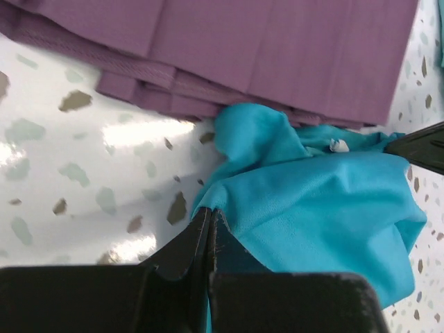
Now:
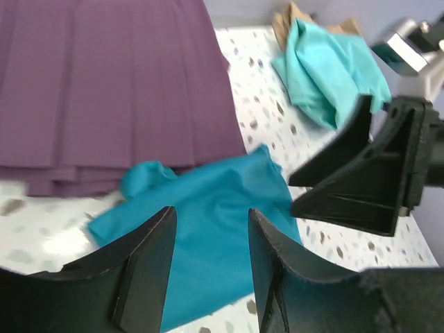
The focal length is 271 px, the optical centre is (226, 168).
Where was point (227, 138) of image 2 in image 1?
[376, 90]
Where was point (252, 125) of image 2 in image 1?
hidden
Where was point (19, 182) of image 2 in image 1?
[91, 68]
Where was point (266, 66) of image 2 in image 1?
[429, 1]
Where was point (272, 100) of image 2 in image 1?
[420, 53]
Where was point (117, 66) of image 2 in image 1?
out of view
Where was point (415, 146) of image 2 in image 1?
out of view
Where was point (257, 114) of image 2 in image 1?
hidden
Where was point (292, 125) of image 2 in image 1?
[428, 96]
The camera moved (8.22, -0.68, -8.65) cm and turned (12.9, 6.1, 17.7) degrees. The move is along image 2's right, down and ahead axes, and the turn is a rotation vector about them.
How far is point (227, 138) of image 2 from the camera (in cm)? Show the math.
Same point in image 1: (376, 90)
Lens distortion: small
Without the rotation = (376, 90) rotated by (-12.9, -6.1, -17.7) degrees = (316, 121)
Disparity in x = 316 - 227 = 89 px
Pixels from centre = 316 - 226 = 90 px
Depth = (focal length × move right - pixels from centre × move ahead) / disparity = (271 × 8.22 - 90 × (-8.65)) / 89 = (2227.62 - (-778.5)) / 89 = 3006.12 / 89 = 33.8 cm
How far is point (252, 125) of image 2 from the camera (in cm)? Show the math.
Same point in image 1: hidden, so can't triangulate
Estimated depth ≈ 43.8 cm
